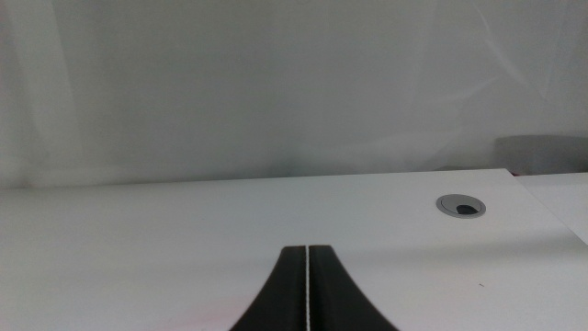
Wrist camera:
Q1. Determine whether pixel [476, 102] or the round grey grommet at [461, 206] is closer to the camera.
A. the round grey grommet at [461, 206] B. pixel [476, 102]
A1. A

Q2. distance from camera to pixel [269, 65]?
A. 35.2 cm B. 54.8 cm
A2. B

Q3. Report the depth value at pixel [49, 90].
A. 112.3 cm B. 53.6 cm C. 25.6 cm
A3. B

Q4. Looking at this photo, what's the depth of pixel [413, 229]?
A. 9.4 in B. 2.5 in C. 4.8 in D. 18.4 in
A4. D

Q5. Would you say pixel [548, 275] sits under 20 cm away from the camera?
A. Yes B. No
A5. B

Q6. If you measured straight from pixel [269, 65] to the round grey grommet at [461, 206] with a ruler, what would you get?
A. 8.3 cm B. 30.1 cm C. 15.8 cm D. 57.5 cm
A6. B

